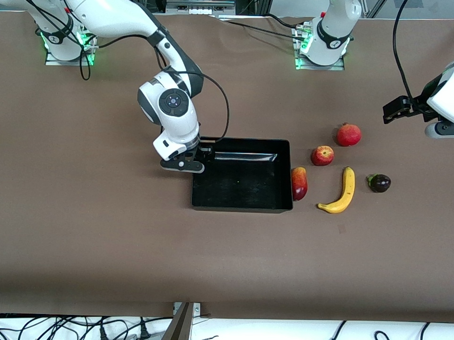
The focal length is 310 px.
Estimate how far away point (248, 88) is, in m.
1.224
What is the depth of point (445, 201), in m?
1.074
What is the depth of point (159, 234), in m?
1.038
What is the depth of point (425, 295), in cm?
97.8
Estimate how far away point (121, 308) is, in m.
0.965
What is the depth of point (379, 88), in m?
1.222
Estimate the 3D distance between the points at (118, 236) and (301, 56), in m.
1.011
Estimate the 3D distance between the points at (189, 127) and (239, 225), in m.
0.454
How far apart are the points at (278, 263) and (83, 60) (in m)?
1.093
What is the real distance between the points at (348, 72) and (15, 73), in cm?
134.1
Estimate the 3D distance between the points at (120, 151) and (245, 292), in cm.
65.0
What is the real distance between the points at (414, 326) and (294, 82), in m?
0.919
